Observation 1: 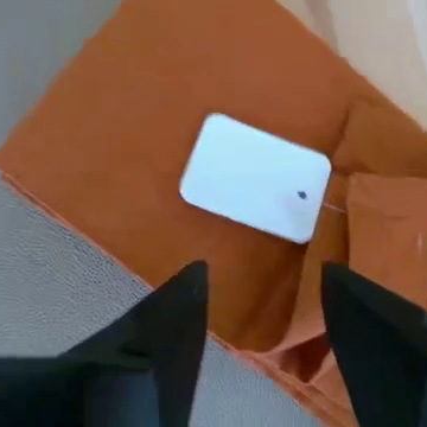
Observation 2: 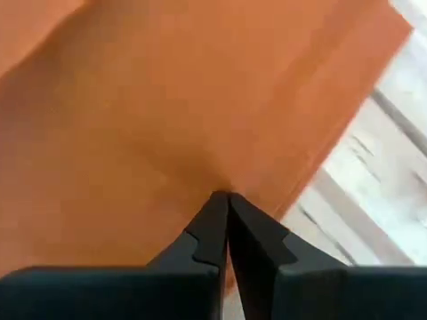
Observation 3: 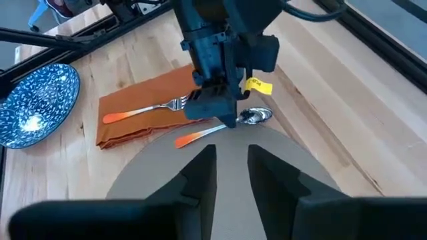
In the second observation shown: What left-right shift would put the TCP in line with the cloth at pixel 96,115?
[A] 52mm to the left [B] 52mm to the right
[A]
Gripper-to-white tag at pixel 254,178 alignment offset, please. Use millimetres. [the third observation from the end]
3mm to the left and 17mm up
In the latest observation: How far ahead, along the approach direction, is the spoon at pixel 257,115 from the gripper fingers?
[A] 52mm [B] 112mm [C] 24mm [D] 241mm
[D]
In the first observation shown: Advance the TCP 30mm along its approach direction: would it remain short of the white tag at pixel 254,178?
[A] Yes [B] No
[A]
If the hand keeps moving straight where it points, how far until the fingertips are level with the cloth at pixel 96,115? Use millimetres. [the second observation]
16mm
